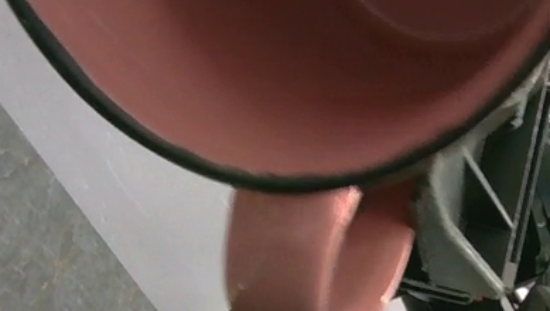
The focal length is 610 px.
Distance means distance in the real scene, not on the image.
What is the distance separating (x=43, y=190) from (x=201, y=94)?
652mm

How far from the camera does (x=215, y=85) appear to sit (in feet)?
0.332

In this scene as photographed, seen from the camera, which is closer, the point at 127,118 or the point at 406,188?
the point at 127,118

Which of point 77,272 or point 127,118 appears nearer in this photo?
point 127,118

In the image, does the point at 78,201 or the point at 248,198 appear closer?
the point at 248,198

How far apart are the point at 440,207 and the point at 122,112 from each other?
0.249 feet

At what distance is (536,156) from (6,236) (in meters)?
0.533

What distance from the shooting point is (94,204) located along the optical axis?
0.776 meters

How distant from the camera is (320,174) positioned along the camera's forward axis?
0.262 ft

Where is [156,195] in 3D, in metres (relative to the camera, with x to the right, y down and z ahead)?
(-0.136, 0.050, 0.773)

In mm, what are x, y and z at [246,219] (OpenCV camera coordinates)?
(-4, 10, 97)

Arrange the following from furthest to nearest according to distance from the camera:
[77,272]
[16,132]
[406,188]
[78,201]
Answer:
[78,201] > [16,132] > [77,272] > [406,188]

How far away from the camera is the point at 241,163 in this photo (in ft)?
0.283

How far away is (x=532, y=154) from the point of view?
0.657 ft

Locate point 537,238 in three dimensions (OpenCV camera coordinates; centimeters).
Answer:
(12.3, 3.8, 26.9)

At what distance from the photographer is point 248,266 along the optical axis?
0.098 meters

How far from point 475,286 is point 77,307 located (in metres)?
0.539

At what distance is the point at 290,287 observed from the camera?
9.5 cm

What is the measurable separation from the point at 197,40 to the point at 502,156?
0.124m

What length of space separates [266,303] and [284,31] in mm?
50

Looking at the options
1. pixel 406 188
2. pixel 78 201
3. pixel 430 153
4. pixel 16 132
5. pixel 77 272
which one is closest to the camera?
pixel 430 153

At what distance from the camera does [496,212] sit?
0.586 feet

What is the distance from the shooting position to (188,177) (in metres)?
0.767
